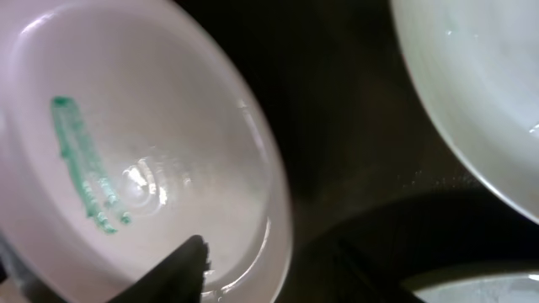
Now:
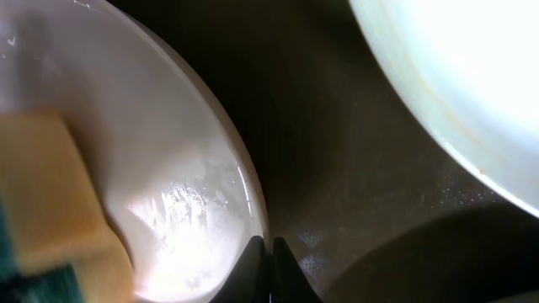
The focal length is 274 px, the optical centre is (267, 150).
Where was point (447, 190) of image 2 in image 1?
[420, 174]
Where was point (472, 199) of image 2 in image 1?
[437, 184]
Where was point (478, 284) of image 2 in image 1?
[428, 258]
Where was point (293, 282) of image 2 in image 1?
on the gripper
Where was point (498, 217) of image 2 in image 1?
[454, 202]
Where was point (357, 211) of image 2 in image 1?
[342, 183]
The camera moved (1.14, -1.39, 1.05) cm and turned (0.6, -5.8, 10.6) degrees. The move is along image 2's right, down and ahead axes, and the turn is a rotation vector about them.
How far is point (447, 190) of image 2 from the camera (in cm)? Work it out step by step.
In image 1: (420, 174)
Lens distortion: small
Without the rotation = (420, 174) rotated by (-0.6, 5.8, -10.6) degrees = (461, 145)
Parallax in y = 145 - 190 = -45 px
Pixels from centre = 145 - 150 = -5 px
Depth = (focal length * move down - pixels from centre * move ahead) / parallax = (274 * (-1.39) - (-5) * 1.05) / (-45) = (-380.86 - (-5.25)) / (-45) = -375.61 / (-45) = 8.3 cm
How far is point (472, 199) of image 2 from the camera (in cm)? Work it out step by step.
In image 1: (437, 184)
Lens distortion: small
Without the rotation = (437, 184) rotated by (-0.6, 5.8, -10.6) degrees = (482, 153)
Parallax in y = 153 - 199 = -46 px
Pixels from centre = 153 - 150 = 3 px
Depth = (focal length * move down - pixels from centre * move ahead) / parallax = (274 * (-1.39) - 3 * 1.05) / (-46) = (-380.86 - 3.15) / (-46) = -384.01 / (-46) = 8.3 cm
